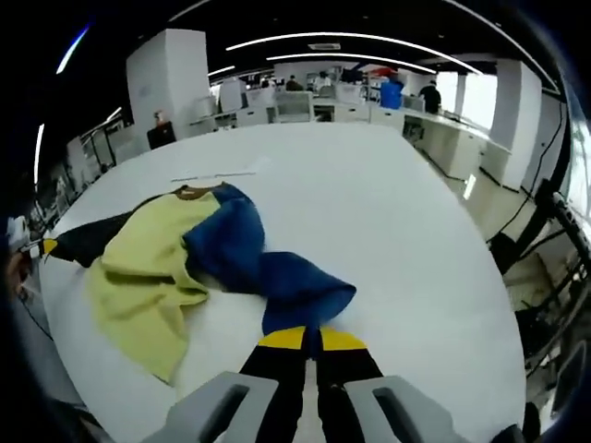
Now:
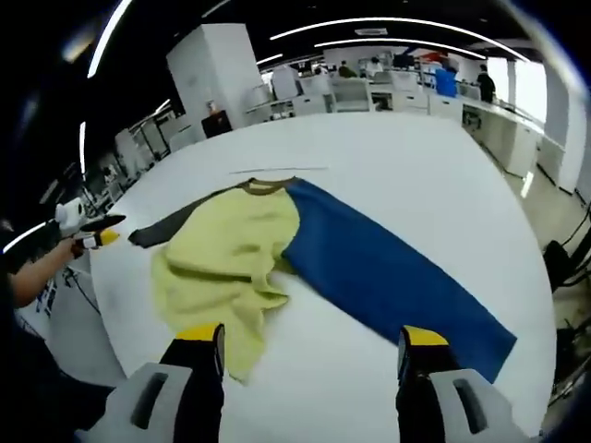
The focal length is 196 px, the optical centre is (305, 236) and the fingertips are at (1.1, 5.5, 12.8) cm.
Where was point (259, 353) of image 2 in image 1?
[183, 352]
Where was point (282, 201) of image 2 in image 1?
[207, 205]
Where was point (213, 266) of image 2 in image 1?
[141, 268]
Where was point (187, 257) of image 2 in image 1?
[118, 261]
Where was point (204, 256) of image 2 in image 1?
[133, 259]
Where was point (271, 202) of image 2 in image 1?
[198, 206]
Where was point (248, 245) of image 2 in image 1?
[173, 247]
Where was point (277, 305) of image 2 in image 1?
[197, 301]
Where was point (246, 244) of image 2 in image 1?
[171, 245]
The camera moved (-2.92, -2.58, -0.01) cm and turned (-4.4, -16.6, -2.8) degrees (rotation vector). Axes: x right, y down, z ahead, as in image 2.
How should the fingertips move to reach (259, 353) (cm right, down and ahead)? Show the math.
Match in image 1: (183, 352)
Lens distortion: too large to triangulate
Depth by eye ≈ 17.2 cm
Right of the camera ≈ -4.8 cm
Down from the camera ≈ 12.0 cm
Offset = (right, down, depth) - fingertips = (-4.8, 12.0, 17.2) - (1.1, 5.5, 12.8) = (-5.9, 6.5, 4.4) cm
Between the fingers? no
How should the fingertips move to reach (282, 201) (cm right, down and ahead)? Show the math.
Match in image 1: (207, 205)
Lens distortion: too large to triangulate
Depth by eye ≈ 33.9 cm
Right of the camera ≈ -4.1 cm
Down from the camera ≈ -6.2 cm
Offset = (right, down, depth) - fingertips = (-4.1, -6.2, 33.9) - (1.1, 5.5, 12.8) = (-5.2, -11.7, 21.1) cm
Between the fingers? no
